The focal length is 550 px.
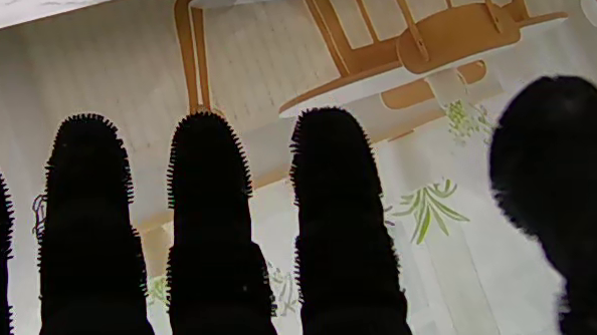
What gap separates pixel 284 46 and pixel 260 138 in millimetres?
96

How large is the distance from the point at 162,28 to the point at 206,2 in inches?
2.01

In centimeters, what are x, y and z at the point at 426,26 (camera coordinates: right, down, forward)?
(13.6, -15.4, 60.5)

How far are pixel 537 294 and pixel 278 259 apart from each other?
11.39 inches

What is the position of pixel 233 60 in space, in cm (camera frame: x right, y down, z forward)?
(-6.1, -10.0, 50.1)

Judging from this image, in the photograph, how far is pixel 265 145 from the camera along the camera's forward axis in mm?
504

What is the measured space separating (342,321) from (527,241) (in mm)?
568

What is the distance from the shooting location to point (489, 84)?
632mm

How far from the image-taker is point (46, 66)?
434 mm

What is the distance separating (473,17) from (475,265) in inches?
10.56

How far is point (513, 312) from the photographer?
600mm

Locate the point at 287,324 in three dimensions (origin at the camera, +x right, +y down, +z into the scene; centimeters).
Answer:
(-1.2, 13.4, 50.0)

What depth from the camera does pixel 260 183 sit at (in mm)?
497

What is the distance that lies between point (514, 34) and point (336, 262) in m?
0.622

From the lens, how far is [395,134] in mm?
566

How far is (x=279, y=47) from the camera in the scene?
1.718 feet

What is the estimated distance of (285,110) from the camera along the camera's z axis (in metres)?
0.517

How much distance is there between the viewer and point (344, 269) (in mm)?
106
